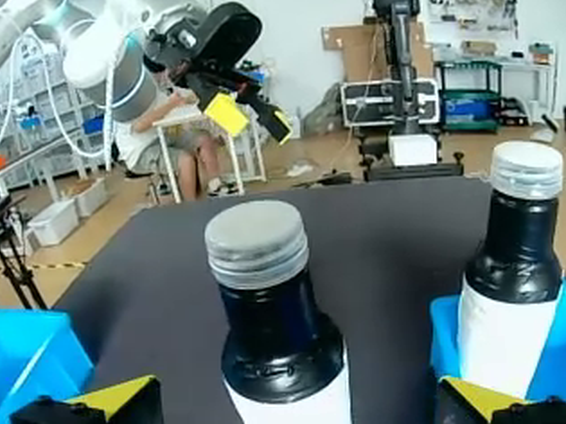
Question: whats closer to the camera the spot at pixel column 241, row 423 or the spot at pixel column 135, row 259
Answer: spot at pixel column 241, row 423

Question: whats closer to the camera the spot at pixel column 455, row 243 or the spot at pixel column 38, row 423
Answer: spot at pixel column 38, row 423

Question: whats closer to the camera the spot at pixel column 353, row 44 or the spot at pixel column 257, row 234
Answer: spot at pixel column 257, row 234

Question: Distance from camera to the spot at pixel column 466, row 74: does it exceed 860 cm? (yes/no)
Answer: no

Question: distance the spot at pixel column 135, row 259 and the spot at pixel column 38, row 423
Report lengths in centimeters.
Answer: 53.4

Question: I want to know how far the spot at pixel column 455, row 243 is from the spot at pixel column 257, row 234. Report lengths in centimeters.
Answer: 39.7

